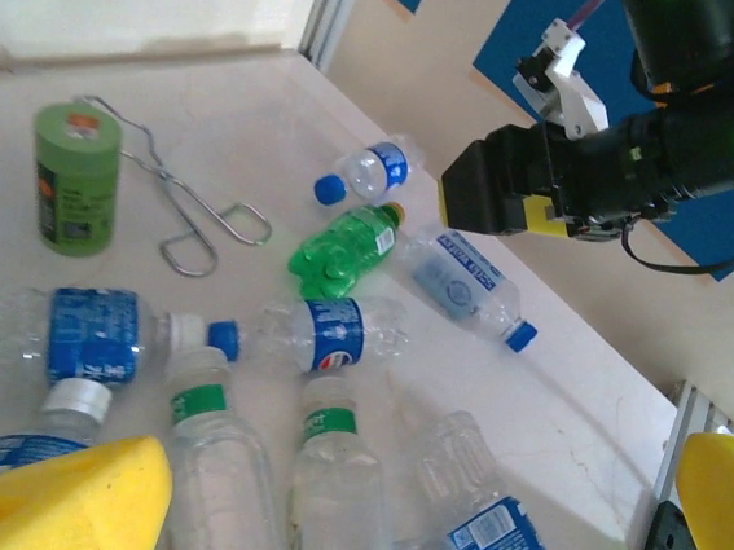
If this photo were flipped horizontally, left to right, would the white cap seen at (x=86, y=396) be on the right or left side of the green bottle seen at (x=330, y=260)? Right
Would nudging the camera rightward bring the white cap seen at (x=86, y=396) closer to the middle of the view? No
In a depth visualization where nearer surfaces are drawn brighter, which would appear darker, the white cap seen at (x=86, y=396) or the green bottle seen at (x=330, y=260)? The green bottle
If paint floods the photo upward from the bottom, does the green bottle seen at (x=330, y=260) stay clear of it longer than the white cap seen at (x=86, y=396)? Yes
